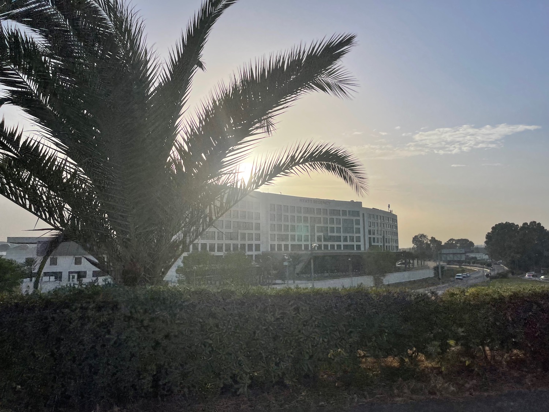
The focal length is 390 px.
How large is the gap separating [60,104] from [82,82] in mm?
572

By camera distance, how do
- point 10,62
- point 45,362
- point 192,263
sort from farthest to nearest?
point 192,263 > point 10,62 > point 45,362

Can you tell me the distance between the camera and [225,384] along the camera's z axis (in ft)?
16.2

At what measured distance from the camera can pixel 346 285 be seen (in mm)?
48188

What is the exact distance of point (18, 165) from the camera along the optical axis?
5.72 metres

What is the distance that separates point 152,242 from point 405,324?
396 cm

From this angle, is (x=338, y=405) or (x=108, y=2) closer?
(x=338, y=405)

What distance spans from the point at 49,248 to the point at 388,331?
209 inches

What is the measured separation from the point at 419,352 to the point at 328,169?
3.16 m

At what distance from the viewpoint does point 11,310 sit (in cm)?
463

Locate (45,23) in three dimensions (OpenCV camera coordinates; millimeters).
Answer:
(-3382, -2687, 5762)

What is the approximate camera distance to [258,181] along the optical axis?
626cm

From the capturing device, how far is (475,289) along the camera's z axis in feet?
19.9

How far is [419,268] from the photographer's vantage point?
7219 cm

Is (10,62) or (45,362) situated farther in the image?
(10,62)

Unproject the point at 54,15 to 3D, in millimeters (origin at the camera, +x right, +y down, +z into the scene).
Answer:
(-3215, -2774, 5695)

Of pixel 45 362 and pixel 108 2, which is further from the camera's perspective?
pixel 108 2

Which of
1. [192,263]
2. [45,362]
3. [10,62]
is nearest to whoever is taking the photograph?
[45,362]

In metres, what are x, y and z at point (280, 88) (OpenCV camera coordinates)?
(0.09, -1.80, 5.96)

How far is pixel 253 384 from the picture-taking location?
4.98 m

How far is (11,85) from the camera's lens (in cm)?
570

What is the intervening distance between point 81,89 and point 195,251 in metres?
51.0

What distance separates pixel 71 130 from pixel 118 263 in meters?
2.14
